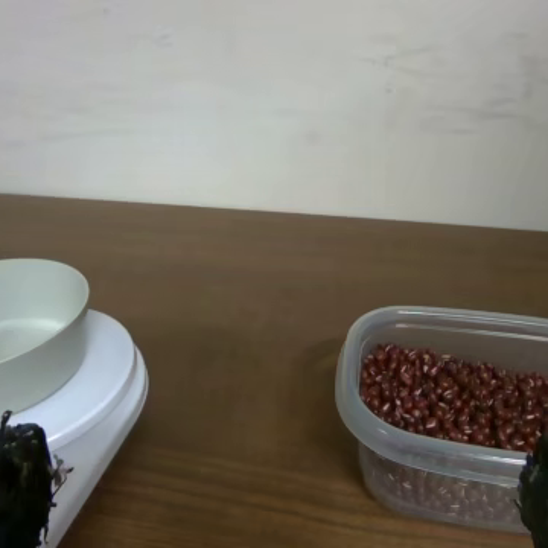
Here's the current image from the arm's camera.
how far is the scale at (87, 416) off the gripper centerline, left or right? Give it in mm. Tell me briefly.
Roughly 118 mm left for the scale at (87, 416).

How far does the hand have to reach forward to get level with the scale at (87, 416)? Give it in mm. Tell me briefly.
About 148 mm, forward only.

